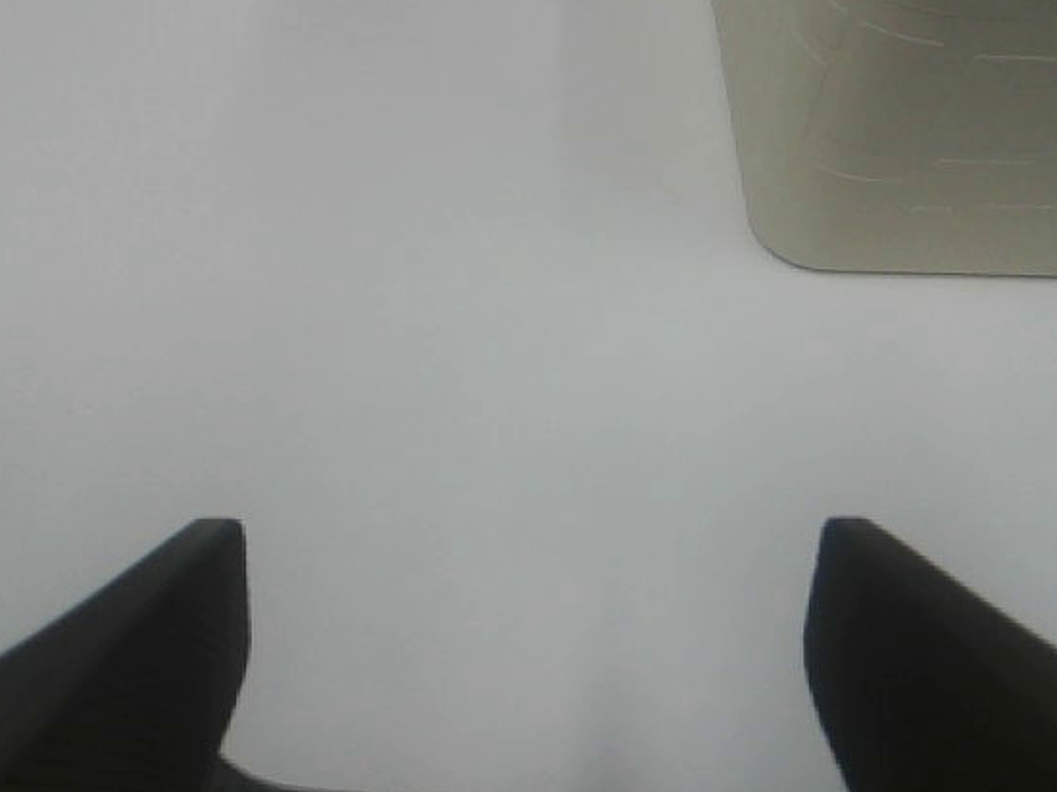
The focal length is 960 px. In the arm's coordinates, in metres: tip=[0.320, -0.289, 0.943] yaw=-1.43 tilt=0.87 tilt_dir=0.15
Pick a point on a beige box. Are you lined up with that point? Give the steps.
Beige box: at (933, 85)
Spot straight below the gripper: (515, 767)
Gap right in the picture ≈ 0.143 m
Gap up in the picture ≈ 0.208 m
Picture right, in the arm's axes = (cos(yaw), sin(yaw)) = (cos(-1.43), sin(-1.43)) = (0.140, -0.990)
Picture up, in the arm's axes = (-sin(yaw), cos(yaw)) = (0.990, 0.140)
Move = gap right × picture right + gap up × picture up = 0.143 × (0.140, -0.990) + 0.208 × (0.990, 0.140) = (0.226, -0.112) m
New position = tip + move = (0.320, -0.289) + (0.226, -0.112) = (0.546, -0.401) m
Length of the move = √(0.226² + (-0.112)²) = 0.252 m
Lined up (within 0.02 m)? 0.252 ≥ 0.02, so no
